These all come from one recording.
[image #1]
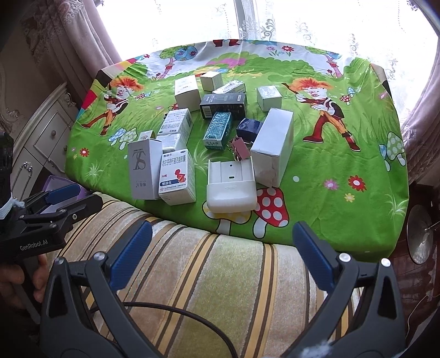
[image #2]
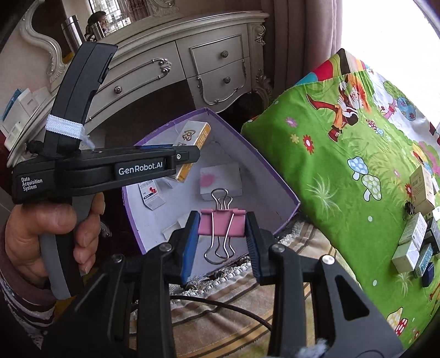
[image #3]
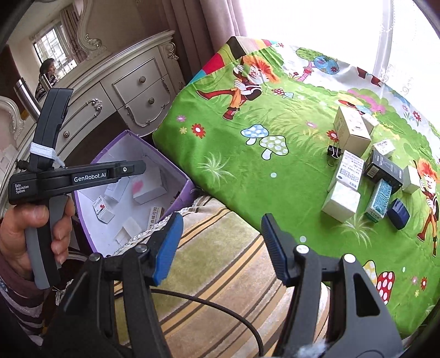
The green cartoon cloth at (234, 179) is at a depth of 10.8 inches.
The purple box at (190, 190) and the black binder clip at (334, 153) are 10.3 inches apart.
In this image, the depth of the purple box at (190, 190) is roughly 11.3 inches.
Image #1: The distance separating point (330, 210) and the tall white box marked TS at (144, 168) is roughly 10.1 inches.
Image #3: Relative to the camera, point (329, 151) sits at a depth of 10.1 inches.
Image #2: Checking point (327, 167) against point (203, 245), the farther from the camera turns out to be point (203, 245).
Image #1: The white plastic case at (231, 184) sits 8.4 inches from the camera.
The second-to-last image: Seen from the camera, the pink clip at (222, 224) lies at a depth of 4.2 inches.
